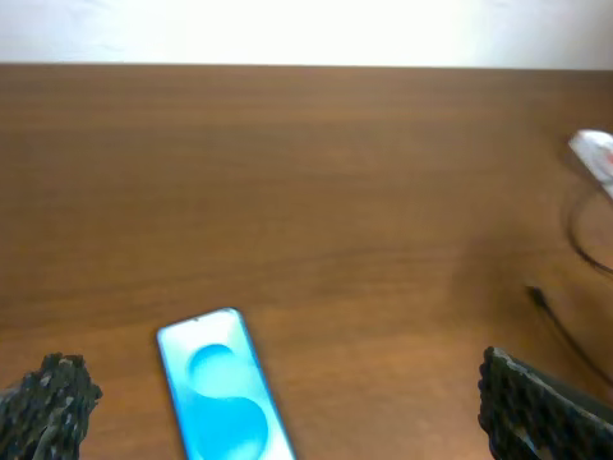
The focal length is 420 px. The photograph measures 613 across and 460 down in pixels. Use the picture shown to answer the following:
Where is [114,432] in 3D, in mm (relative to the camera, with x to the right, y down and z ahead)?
(-146, 153, 305)

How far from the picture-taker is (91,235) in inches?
16.04

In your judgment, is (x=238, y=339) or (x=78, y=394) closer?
(x=78, y=394)

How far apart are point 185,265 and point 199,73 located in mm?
340

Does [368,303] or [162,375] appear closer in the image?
[162,375]

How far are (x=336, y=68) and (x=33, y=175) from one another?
1.548 ft

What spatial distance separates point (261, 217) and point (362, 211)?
120mm

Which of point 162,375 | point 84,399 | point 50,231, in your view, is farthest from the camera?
point 50,231

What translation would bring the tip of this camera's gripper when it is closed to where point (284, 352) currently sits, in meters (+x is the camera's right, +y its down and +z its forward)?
(-0.015, 0.075, 0.275)

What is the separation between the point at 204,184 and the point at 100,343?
0.207 meters

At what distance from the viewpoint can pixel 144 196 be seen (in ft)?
1.480

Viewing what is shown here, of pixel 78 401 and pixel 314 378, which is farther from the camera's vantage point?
pixel 314 378

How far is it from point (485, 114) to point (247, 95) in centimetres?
38.1

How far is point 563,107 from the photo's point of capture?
73.1cm

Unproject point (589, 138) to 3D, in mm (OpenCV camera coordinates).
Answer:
(423, -137, 633)

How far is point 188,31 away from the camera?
1.922 ft

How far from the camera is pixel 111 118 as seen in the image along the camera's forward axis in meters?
0.519

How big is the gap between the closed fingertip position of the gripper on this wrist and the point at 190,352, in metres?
0.276

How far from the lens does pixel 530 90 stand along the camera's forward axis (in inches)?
29.53

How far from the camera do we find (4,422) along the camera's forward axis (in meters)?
0.065

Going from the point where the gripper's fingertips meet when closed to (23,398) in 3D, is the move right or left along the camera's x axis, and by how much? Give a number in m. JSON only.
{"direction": "left", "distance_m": 0.045}

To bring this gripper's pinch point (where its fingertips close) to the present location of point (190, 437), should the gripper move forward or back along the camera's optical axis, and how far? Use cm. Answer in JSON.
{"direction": "forward", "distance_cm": 21.1}

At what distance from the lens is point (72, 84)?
546 mm

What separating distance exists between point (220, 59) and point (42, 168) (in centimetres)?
31.1

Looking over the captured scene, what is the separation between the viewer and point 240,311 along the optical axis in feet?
1.266

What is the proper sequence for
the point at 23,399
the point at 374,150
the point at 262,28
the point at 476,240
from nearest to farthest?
the point at 23,399 < the point at 476,240 < the point at 374,150 < the point at 262,28

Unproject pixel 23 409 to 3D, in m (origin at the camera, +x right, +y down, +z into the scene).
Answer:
(-0.049, 0.031, 0.070)
